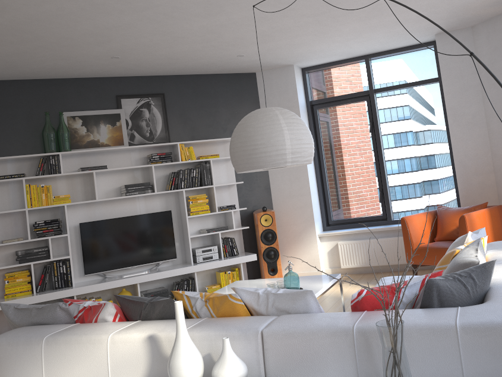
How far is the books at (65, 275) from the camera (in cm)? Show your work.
Edges: (64, 260), (66, 287)
True size: about 31.1 cm
Apparent size = sqrt((66 - 64)^2 + (287 - 260)^2) = 27 px
Focal length: about 530 px
Distance from the camera = focal length * true size / apparent size = 530 * 31.1 / 27 = 610.5 cm
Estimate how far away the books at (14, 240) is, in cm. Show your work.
Edges: (1, 242), (23, 238)
True size: about 25.6 cm
Apparent size = sqrt((23 - 1)^2 + (242 - 238)^2) = 22 px
Distance from the camera = focal length * true size / apparent size = 530 * 25.6 / 22 = 616.7 cm
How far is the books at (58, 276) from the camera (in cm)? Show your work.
Edges: (57, 260), (60, 288)
True size: about 32.6 cm
Apparent size = sqrt((60 - 57)^2 + (288 - 260)^2) = 28 px
Distance from the camera = focal length * true size / apparent size = 530 * 32.6 / 28 = 617.1 cm
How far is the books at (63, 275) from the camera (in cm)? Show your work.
Edges: (62, 259), (64, 287)
True size: about 32.4 cm
Apparent size = sqrt((64 - 62)^2 + (287 - 259)^2) = 28 px
Distance from the camera = focal length * true size / apparent size = 530 * 32.4 / 28 = 613.3 cm
